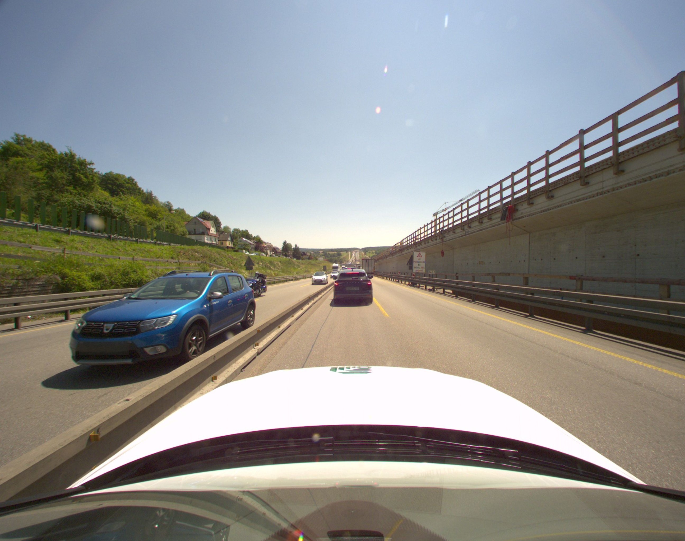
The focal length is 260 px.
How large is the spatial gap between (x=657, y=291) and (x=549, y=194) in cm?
554

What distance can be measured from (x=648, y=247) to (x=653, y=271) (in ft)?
2.48

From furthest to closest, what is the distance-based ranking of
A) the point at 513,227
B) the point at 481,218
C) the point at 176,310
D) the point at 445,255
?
1. the point at 445,255
2. the point at 481,218
3. the point at 513,227
4. the point at 176,310

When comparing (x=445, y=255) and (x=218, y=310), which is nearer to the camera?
(x=218, y=310)

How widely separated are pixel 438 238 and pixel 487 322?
18.5m

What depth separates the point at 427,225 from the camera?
27792 mm

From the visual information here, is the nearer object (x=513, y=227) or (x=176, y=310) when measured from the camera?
(x=176, y=310)

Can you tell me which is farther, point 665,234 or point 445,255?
point 445,255

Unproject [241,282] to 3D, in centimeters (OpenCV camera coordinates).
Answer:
(-279, 35, 677)

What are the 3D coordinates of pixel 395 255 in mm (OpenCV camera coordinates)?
(9371, -2682, 50075)

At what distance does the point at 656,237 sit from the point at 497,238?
8.44m

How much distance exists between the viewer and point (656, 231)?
7.83m

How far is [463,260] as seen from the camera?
21.5 meters

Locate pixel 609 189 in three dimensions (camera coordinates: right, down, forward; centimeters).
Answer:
(847, -253, 829)

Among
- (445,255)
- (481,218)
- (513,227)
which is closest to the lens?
(513,227)

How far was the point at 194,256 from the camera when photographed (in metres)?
29.1

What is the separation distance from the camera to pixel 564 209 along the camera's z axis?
10.1 m

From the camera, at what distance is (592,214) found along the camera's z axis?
960cm

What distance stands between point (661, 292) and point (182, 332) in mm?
11040

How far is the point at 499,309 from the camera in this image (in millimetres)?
9555

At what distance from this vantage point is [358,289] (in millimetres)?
11116

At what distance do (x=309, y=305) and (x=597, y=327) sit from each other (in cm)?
901

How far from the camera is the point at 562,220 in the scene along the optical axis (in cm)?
1094
